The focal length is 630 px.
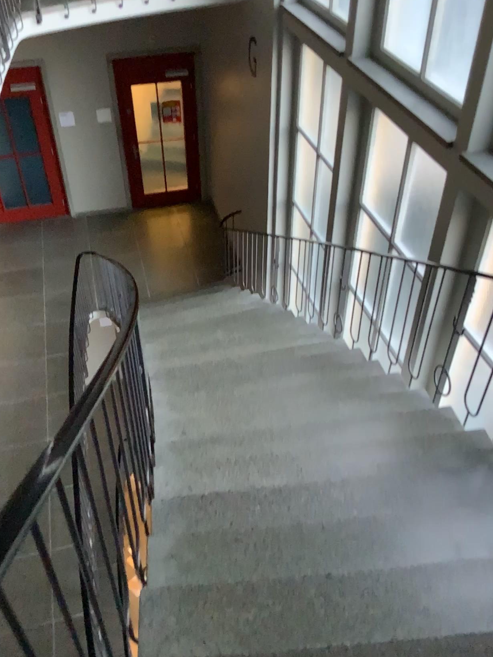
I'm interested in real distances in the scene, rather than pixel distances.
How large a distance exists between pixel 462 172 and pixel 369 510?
201cm

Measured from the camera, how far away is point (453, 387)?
3.75 metres

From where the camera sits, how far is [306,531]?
2359 millimetres

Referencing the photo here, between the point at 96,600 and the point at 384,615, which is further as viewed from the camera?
the point at 384,615

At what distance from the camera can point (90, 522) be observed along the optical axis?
1389mm

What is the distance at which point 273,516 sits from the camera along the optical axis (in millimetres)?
2489

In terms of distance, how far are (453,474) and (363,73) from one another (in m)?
3.02

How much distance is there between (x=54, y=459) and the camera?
43.4 inches

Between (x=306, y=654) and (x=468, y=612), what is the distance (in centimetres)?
52

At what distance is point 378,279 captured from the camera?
442 centimetres

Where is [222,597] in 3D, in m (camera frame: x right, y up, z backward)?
(-0.08, -0.84, -1.97)

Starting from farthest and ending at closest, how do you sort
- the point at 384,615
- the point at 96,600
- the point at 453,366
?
the point at 453,366 → the point at 384,615 → the point at 96,600

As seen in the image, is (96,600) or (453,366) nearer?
(96,600)

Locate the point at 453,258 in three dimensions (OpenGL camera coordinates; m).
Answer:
(1.22, 0.41, -3.78)

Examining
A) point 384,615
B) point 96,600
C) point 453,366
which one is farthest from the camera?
point 453,366

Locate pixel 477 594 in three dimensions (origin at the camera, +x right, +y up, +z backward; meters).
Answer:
(0.70, -0.80, -1.93)

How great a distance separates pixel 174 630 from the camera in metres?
1.82

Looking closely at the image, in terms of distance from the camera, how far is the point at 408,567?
2.09m

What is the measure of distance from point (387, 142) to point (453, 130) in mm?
875

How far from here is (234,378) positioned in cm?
436

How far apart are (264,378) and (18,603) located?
338cm

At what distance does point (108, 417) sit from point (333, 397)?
2.41 m
